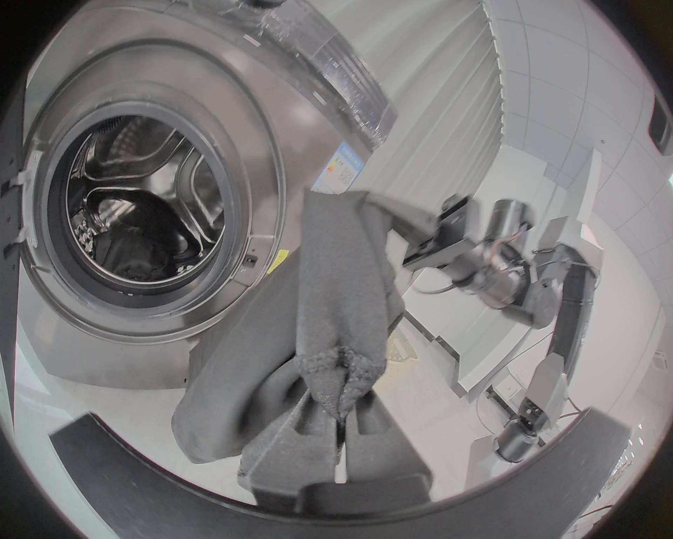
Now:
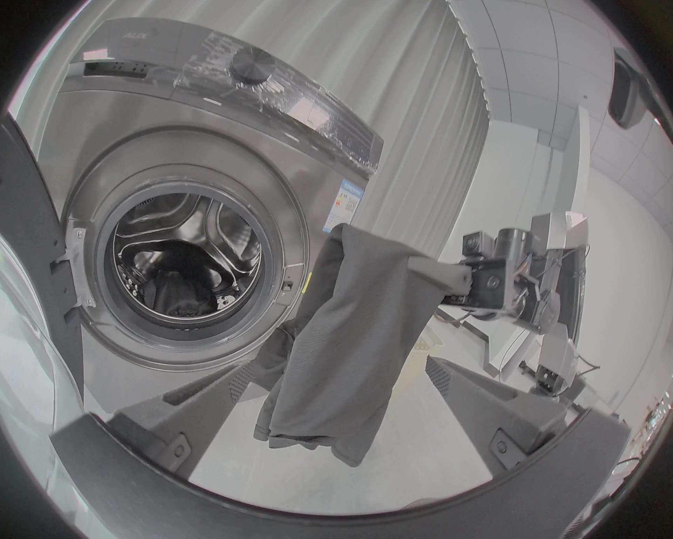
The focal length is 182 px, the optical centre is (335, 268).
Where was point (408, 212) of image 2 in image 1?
hidden
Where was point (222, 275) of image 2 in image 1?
[189, 242]
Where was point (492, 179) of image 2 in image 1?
[492, 202]
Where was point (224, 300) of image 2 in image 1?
[184, 270]
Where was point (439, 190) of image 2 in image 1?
[438, 200]
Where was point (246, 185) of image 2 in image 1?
[219, 119]
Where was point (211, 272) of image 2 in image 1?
[178, 236]
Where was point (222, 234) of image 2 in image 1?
[194, 192]
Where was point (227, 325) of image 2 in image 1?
[173, 297]
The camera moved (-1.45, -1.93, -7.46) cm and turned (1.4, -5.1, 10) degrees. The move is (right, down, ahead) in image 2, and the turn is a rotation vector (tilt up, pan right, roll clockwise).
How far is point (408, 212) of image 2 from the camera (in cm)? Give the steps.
In image 1: hidden, so can't triangulate
Estimated depth ≈ 126.1 cm
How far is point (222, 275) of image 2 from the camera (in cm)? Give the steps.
In image 1: (189, 242)
Lens distortion: too large to triangulate
Estimated depth ≈ 56.6 cm
